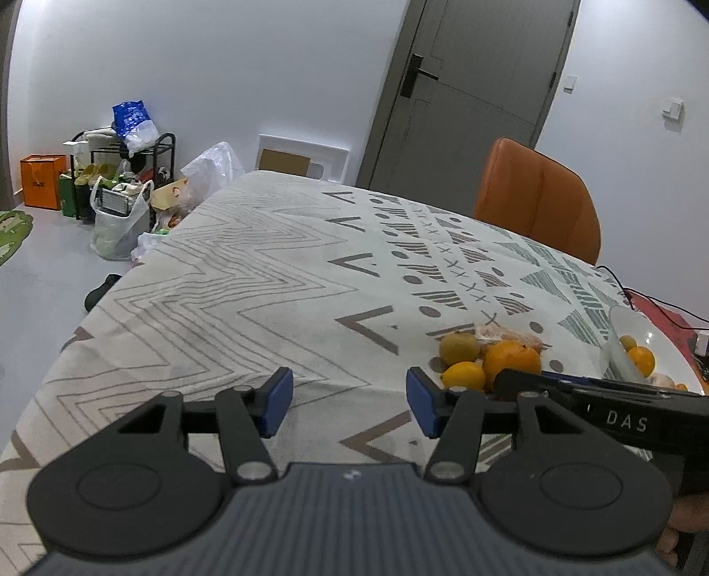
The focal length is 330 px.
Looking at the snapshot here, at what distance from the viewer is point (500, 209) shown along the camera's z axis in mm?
667

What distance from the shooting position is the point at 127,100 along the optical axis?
47.88 inches

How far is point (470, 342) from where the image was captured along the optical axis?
8.13 inches

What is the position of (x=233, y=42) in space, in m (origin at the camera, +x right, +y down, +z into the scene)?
(-0.559, -1.197, 1.137)

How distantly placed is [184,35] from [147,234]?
1.02m

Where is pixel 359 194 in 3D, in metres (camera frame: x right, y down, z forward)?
(0.010, -0.138, 0.437)

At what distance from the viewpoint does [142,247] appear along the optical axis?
48.01 inches

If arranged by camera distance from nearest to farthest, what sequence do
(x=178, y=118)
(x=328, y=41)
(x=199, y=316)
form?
1. (x=199, y=316)
2. (x=328, y=41)
3. (x=178, y=118)

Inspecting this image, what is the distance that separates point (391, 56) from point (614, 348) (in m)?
1.52

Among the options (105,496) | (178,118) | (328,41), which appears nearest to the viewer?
(105,496)

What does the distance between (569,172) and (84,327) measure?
104.4 centimetres

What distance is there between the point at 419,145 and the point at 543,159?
2.864 feet

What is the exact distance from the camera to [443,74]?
1275 mm

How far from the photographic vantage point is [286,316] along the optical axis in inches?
8.17

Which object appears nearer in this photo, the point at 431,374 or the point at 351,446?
the point at 351,446

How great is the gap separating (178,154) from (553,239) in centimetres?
171.0

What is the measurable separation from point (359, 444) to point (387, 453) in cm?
1.5

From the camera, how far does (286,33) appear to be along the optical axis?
1141 mm

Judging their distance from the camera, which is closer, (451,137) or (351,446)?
(351,446)

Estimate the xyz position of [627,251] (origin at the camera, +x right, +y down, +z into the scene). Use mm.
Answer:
(1001, -161, 880)

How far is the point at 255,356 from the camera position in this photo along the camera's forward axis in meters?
0.18

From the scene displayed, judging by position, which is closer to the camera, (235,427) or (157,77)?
(235,427)

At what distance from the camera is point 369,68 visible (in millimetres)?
1265
